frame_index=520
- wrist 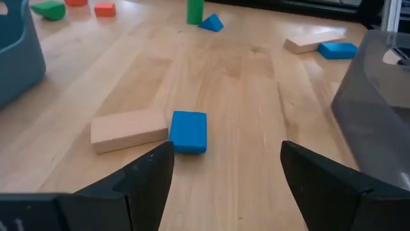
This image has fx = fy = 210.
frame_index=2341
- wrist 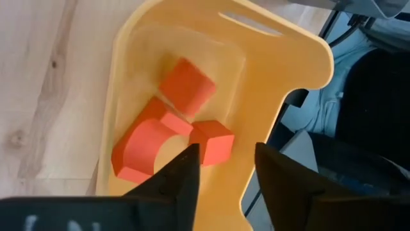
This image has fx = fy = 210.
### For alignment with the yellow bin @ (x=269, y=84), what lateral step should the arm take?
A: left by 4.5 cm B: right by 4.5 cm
B

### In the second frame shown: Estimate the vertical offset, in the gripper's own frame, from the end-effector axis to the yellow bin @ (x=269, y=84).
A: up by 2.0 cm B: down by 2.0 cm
A

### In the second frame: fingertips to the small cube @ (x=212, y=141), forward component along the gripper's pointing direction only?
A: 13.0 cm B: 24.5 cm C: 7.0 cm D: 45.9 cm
C

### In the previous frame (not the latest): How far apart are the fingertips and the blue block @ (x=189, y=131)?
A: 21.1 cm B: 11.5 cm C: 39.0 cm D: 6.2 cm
D

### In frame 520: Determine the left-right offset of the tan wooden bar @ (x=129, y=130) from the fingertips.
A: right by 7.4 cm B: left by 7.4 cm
B

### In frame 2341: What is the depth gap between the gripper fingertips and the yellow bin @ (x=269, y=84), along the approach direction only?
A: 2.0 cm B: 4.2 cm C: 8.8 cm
C

